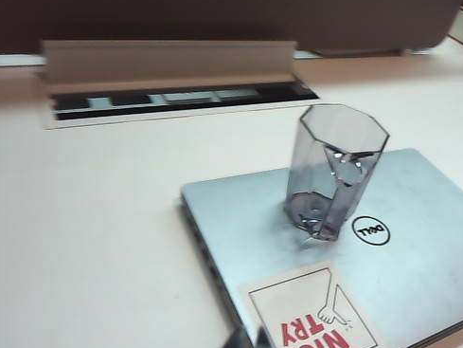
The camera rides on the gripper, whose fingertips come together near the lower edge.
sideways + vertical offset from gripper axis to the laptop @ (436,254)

It's 0.148 m to the right and 0.199 m down.

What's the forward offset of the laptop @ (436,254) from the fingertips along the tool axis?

0.269 m from the fingertips.

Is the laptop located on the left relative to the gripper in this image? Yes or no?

No

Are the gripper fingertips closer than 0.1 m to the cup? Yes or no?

No

